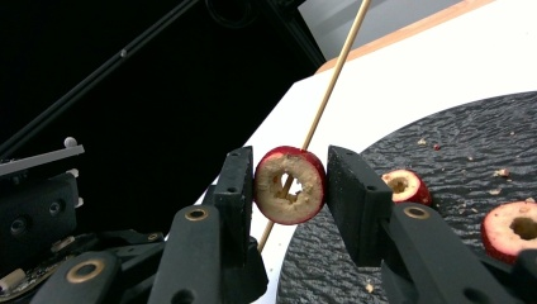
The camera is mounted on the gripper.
The physical width of the red fruit slice located at (288, 161) comes out to 0.022m.
Relative to the camera, the red fruit slice located at (288, 161) sits at a depth of 0.086m.
